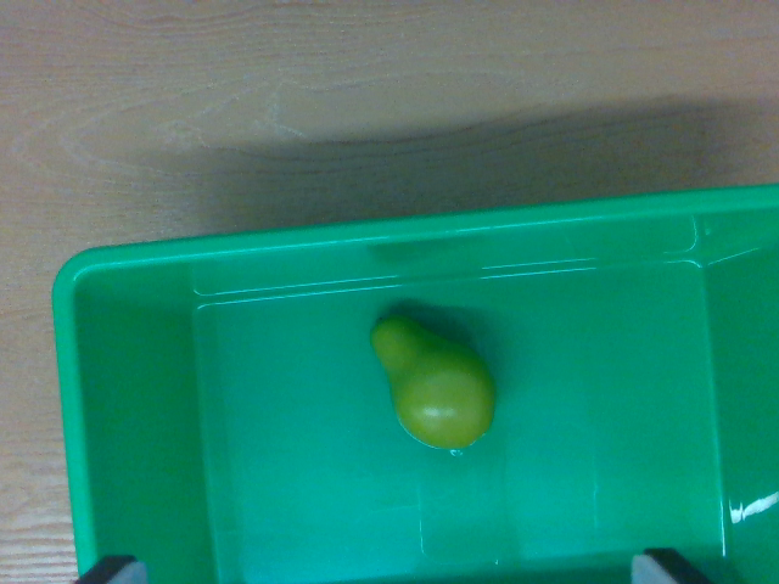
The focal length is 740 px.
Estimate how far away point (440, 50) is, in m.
0.503
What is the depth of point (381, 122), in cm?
50.6
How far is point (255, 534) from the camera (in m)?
0.513
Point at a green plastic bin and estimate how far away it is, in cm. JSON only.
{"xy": [241, 453], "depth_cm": 51.3}
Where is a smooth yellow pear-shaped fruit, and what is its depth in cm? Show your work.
Position in the image: (442, 383)
Edge pixels: (419, 325), (462, 446)
Size in the image = √((462 - 419)² + (446 - 325)²) = 128 px
Physical size ≈ 8.3 cm
Depth = focal length · physical size / size in the image = 740 · 8.3 / 128 = 48.0 cm
